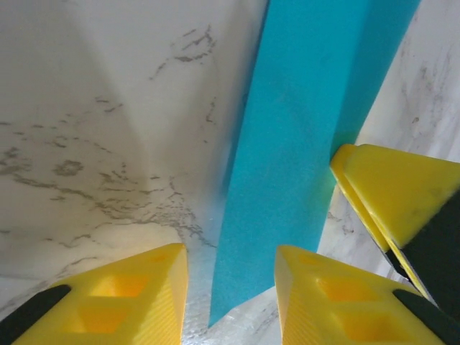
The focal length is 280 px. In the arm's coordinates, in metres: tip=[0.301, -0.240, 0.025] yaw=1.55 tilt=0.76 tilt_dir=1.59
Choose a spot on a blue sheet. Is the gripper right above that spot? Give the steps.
Blue sheet: pixel (326, 50)
Spot straight below the gripper: (203, 236)
Offset right in the picture ≈ 0.064 m
Offset up in the picture ≈ 0.060 m
Picture right, in the arm's axes = (cos(yaw), sin(yaw)) = (cos(1.55), sin(1.55)) = (0.021, 1.000)
Picture up, in the arm's axes = (-sin(yaw), cos(yaw)) = (-1.000, 0.021)
Move = offset right × picture right + offset up × picture up = 0.064 × (0.021, 1.000) + 0.060 × (-1.000, 0.021) = (-0.059, 0.065) m
Goal = tip + move = (0.301, -0.240) + (-0.059, 0.065) = (0.242, -0.175) m
Length of the move = √((-0.059)² + 0.065²) = 0.088 m
Lined up (within 0.02 m)? 0.088 ≥ 0.02, so no
